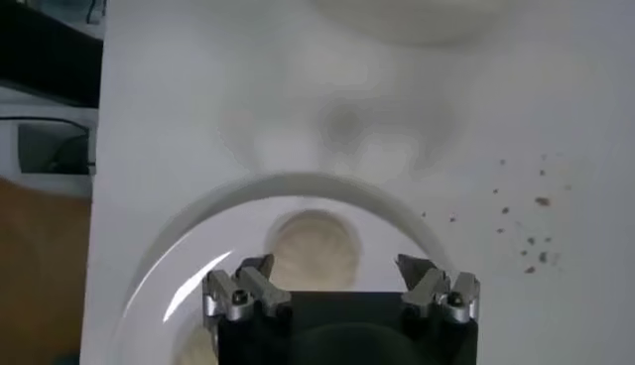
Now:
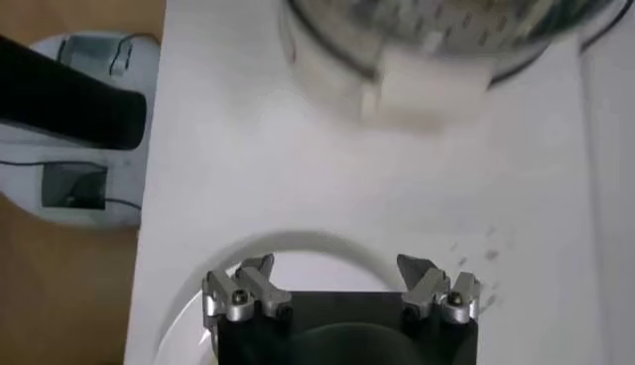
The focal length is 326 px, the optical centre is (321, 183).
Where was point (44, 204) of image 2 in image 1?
[23, 170]
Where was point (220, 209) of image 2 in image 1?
[197, 149]
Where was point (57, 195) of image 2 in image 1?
[37, 159]
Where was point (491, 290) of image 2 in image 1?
[541, 246]
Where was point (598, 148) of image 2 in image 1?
out of view
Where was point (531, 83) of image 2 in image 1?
out of view
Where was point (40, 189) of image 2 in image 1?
[17, 151]
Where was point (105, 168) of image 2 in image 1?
[86, 128]
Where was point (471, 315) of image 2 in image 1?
on the gripper
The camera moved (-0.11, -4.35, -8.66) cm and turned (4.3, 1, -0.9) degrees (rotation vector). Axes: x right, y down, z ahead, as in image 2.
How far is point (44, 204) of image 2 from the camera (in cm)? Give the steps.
Match in image 1: (23, 170)
Lens distortion: small
Corrected for the turn = (23, 170) rotated by (-4.3, -1, 0.9) degrees = (13, 190)
Parallax in x = 13 - 44 = -31 px
Pixels from centre = 13 - 321 = -308 px
Depth = (focal length × move right - pixels from centre × move ahead) / parallax = (326 × (-0.11) - (-308) × (-8.66)) / (-31) = (-35.86 - 2667.28) / (-31) = -2703.14 / (-31) = 87.2 cm
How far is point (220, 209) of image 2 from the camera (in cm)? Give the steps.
Match in image 1: (197, 149)
Lens distortion: small
Corrected for the turn = (197, 149) rotated by (-4.3, -1, 0.9) degrees = (191, 171)
Parallax in y = 171 - 209 = -38 px
Pixels from centre = 171 - 183 = -12 px
Depth = (focal length × move down - pixels from centre × move ahead) / parallax = (326 × (-4.35) - (-12) × (-8.66)) / (-38) = (-1418.1 - 103.92) / (-38) = -1522.02 / (-38) = 40.1 cm
